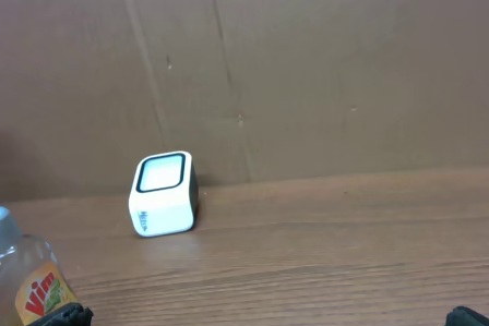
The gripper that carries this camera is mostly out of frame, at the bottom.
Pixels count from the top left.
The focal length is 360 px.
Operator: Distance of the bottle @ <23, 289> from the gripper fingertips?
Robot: 26.3 cm.
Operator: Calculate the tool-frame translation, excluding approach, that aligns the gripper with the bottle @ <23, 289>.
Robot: 19.5 cm left; 10.6 cm down.
